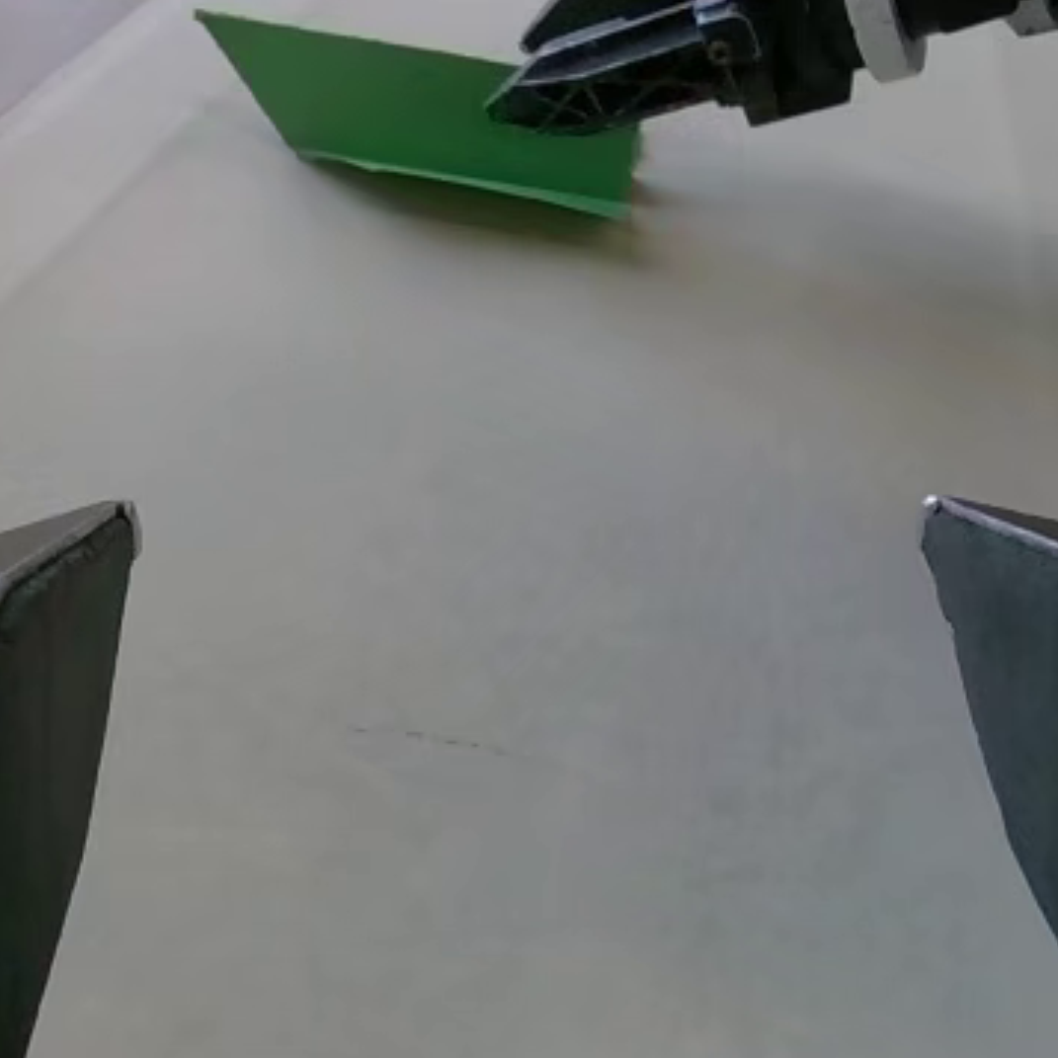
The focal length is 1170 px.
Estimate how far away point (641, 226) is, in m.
0.359
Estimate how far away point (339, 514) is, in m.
0.258
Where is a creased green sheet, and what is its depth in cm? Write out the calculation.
Pixel: (366, 102)
Edge pixels: (244, 79), (637, 156)
Size in the image = sqrt((637 - 244)**2 + (156 - 79)**2) = 400 px
True size ~ 12.1 cm
Distance from the camera = focal length * true size / size in the image = 1170 * 12.1 / 400 = 35.4 cm
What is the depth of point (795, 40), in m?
0.307
